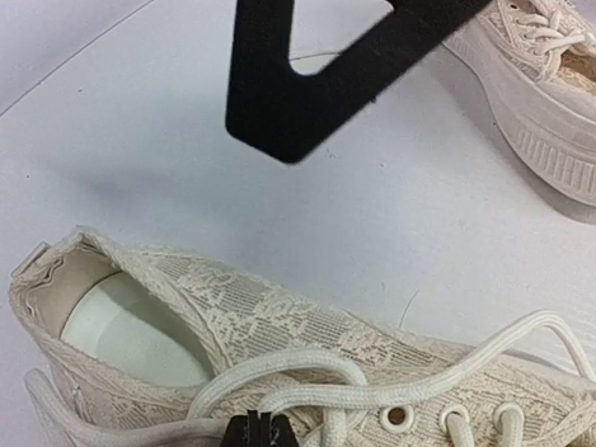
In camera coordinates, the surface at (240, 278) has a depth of 0.129 m.
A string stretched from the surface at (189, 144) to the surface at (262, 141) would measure 0.219 m.
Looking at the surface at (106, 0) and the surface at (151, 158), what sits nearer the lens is the surface at (151, 158).
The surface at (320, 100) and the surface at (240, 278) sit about 0.073 m from each other.
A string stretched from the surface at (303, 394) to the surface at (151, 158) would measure 0.223 m.
